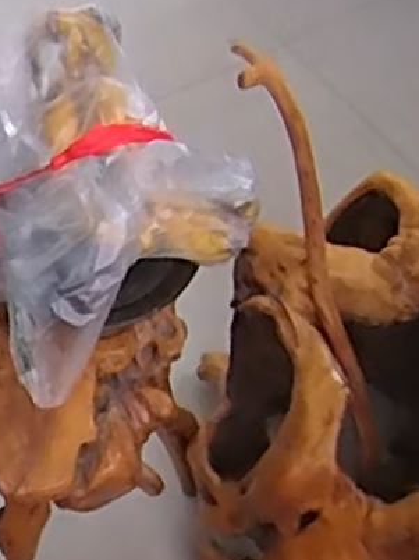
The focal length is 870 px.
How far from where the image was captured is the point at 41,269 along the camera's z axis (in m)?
0.610

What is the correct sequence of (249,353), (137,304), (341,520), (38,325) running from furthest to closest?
1. (249,353)
2. (341,520)
3. (137,304)
4. (38,325)

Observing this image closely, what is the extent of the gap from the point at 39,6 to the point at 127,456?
1337mm

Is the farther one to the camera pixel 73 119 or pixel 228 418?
pixel 228 418

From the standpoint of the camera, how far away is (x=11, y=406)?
0.641m

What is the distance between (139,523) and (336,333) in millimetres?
424

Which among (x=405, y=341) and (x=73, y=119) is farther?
(x=405, y=341)

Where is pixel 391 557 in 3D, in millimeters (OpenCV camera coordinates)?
(154, 236, 789)

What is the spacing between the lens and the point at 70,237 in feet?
2.002

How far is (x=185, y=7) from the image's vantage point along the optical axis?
175.6 centimetres

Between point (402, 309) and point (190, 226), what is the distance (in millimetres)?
258

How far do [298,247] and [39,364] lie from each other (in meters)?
0.298

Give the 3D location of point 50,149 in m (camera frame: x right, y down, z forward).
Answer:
(-0.130, -0.106, 0.699)

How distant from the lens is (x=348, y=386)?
81.6cm

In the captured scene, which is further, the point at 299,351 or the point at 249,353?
the point at 249,353

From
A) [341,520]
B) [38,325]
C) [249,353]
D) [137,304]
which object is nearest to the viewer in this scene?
[38,325]

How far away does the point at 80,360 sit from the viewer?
2.018ft

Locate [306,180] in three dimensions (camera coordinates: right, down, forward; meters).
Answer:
(0.089, -0.092, 0.806)

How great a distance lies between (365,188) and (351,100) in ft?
1.879

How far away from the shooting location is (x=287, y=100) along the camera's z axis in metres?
0.777

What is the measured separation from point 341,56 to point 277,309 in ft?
2.828

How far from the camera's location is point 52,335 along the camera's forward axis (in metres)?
0.595

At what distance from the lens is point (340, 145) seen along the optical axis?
1481 millimetres
